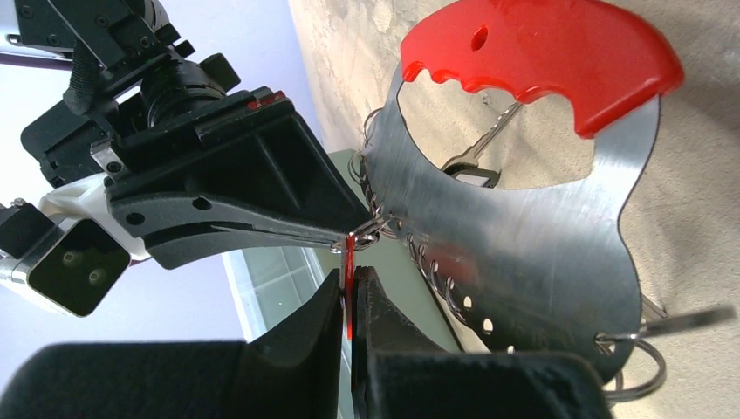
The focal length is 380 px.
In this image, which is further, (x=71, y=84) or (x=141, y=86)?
(x=141, y=86)

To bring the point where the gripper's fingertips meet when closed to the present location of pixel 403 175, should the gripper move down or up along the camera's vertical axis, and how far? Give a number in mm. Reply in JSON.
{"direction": "up", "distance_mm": 39}

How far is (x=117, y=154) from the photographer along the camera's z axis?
17.1cm

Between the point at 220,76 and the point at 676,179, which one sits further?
the point at 220,76

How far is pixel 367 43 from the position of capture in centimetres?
32.5

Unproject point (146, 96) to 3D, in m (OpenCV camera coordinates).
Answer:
(-0.150, -0.076, 0.242)

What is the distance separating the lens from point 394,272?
43.3cm

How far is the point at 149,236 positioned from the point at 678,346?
0.768 ft

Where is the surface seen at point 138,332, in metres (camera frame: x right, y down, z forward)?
(-0.453, 0.227, 0.706)

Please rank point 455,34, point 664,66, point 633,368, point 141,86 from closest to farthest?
1. point 664,66
2. point 455,34
3. point 633,368
4. point 141,86

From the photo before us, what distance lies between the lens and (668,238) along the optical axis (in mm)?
120

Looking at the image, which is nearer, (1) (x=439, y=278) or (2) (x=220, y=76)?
(1) (x=439, y=278)

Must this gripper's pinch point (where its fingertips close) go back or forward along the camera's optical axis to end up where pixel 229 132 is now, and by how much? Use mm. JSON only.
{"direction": "forward", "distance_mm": 33}

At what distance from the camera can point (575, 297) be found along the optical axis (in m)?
0.091

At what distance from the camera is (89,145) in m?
0.236

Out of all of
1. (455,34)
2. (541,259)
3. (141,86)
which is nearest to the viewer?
(541,259)

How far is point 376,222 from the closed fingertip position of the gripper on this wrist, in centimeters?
2.4

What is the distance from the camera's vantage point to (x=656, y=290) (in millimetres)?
132

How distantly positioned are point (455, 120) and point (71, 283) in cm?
22.4

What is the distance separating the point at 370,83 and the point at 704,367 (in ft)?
1.043

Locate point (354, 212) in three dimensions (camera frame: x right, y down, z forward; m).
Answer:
(-0.009, 0.000, 0.164)

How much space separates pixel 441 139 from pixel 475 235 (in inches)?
5.84

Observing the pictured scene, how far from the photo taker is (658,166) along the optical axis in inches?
4.49

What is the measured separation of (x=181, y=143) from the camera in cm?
18.4

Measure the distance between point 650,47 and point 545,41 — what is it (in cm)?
2.5

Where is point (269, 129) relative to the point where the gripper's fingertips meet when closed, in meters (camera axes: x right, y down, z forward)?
(-0.045, -0.066, 0.038)

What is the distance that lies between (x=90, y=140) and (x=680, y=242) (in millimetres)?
308
